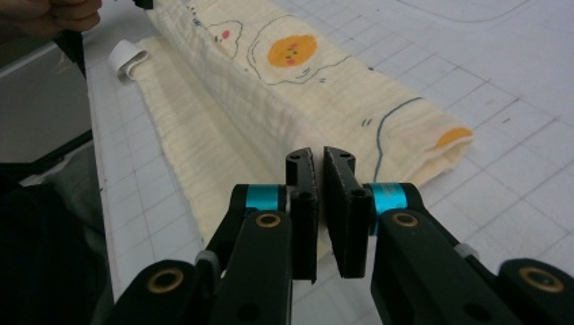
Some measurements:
(1) Distance from the spot at (x=68, y=18) to the spot at (x=337, y=297)?
[A] 206mm
[B] 711mm
[C] 382mm
Solution: [C]
(2) Tell me the distance from the viewpoint to the spot at (x=178, y=148).
[A] 55mm
[B] 408mm
[C] 209mm
[D] 107mm
Solution: [C]
(3) Verify: the spot at (x=320, y=299) has smaller depth from the camera than the spot at (x=481, y=65).
[A] No
[B] Yes
Solution: [B]
(4) How much farther away does the spot at (x=68, y=18) sit than the spot at (x=337, y=297)?
[A] 294mm
[B] 187mm
[C] 461mm
[D] 119mm
Solution: [B]
(5) Quick check: how far is the spot at (x=481, y=65) from the spot at (x=320, y=299)?
[A] 165mm
[B] 78mm
Solution: [A]
(6) Need depth of the spot at (x=371, y=312) from the camera.
[A] 120mm
[B] 75mm
Solution: [A]
(7) Check: the spot at (x=196, y=167) nearer than 80mm to camera?
[A] No
[B] Yes
Solution: [A]
